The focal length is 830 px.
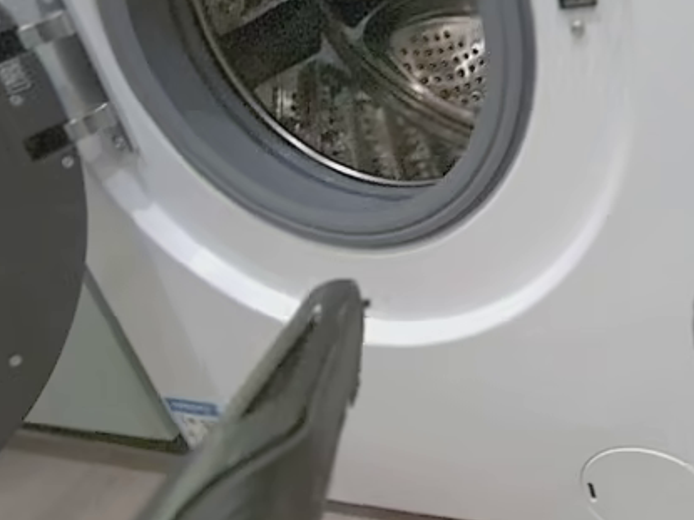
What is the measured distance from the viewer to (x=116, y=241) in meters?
0.758

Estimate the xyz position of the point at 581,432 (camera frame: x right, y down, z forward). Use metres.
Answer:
(0.176, 0.133, 0.613)

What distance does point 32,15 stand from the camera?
2.157 ft

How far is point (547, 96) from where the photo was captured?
48.2 centimetres

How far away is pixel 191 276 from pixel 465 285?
24.8 centimetres

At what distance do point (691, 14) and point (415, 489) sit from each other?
509mm

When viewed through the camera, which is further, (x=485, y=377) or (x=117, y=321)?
(x=117, y=321)

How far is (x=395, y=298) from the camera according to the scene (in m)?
0.651

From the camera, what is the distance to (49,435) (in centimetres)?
118.8

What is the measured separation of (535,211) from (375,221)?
0.132m

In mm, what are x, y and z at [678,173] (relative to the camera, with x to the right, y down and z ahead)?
(190, -48, 446)

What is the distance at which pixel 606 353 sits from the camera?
554mm

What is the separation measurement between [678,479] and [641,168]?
0.265m

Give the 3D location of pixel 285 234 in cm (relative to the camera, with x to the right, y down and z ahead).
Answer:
(-4.7, -1.9, 67.7)

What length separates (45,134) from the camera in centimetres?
65.4

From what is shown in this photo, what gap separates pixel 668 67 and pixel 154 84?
0.393 metres

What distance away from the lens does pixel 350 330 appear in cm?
10.0

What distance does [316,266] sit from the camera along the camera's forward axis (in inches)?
26.60

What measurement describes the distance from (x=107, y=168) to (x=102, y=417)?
0.354 meters
